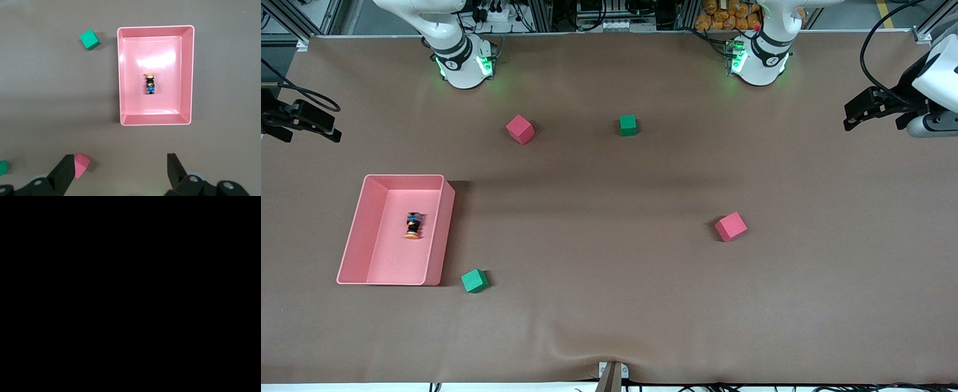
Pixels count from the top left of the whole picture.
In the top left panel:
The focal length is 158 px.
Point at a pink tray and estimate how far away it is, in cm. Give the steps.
Location: (186, 78)
Opposite edges: (155, 26), (158, 124)
Size in pixels = √((158 - 155)² + (124 - 26)²) = 98 px
Actual size ≈ 32.3 cm
Depth = focal length · actual size / size in pixels = 158 · 32.3 / 98 = 52.1 cm
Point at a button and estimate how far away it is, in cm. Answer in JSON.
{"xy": [150, 84], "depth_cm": 57.7}
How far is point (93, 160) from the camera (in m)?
0.68
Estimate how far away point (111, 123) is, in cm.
64.6
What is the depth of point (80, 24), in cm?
58.3
